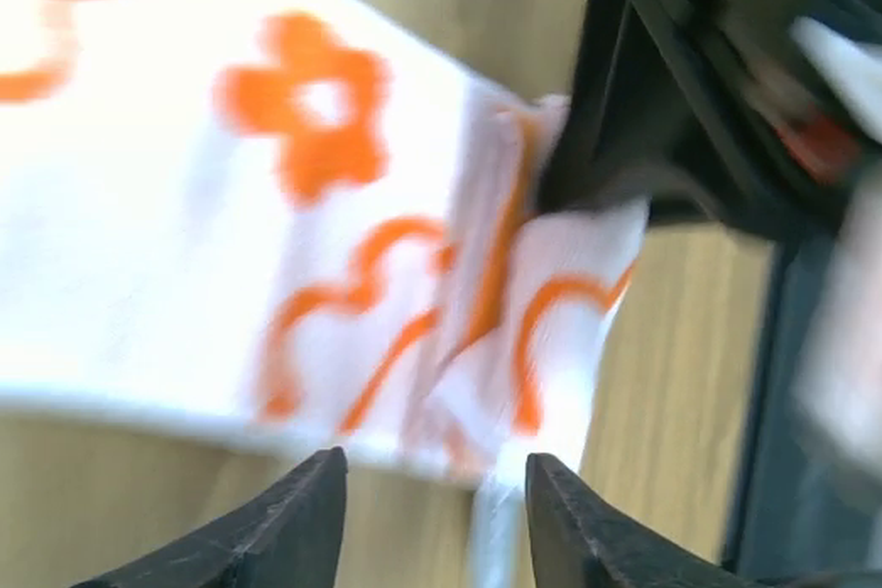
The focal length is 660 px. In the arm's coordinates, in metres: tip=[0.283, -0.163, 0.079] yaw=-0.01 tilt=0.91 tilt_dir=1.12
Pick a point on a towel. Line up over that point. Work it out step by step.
Towel: pixel (225, 213)
Going straight down, the gripper lands at: (339, 426)
Gap right in the picture ≈ -0.033 m
Gap up in the picture ≈ 0.064 m
Picture right, in the arm's axes = (cos(yaw), sin(yaw)) = (cos(-0.01), sin(-0.01)) = (1.000, -0.010)
Picture up, in the arm's axes = (-sin(yaw), cos(yaw)) = (0.010, 1.000)
Move = gap right · picture right + gap up · picture up = -0.033 · (1.000, -0.010) + 0.064 · (0.010, 1.000) = (-0.032, 0.064) m
Goal = tip + move = (0.283, -0.163) + (-0.032, 0.064) = (0.251, -0.099) m
Length of the move = √((-0.032)² + 0.064²) = 0.072 m
Lined up to begin with (within 0.02 m)? 0.072 ≥ 0.02, so no
